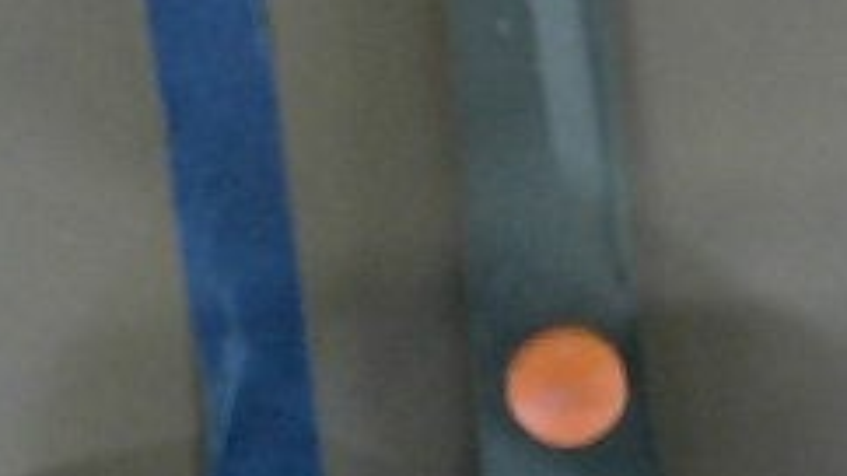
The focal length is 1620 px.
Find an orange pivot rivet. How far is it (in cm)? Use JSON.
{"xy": [561, 379], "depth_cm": 13.6}
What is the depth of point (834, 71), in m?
0.138
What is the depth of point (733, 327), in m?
0.142
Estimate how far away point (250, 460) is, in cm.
14.3
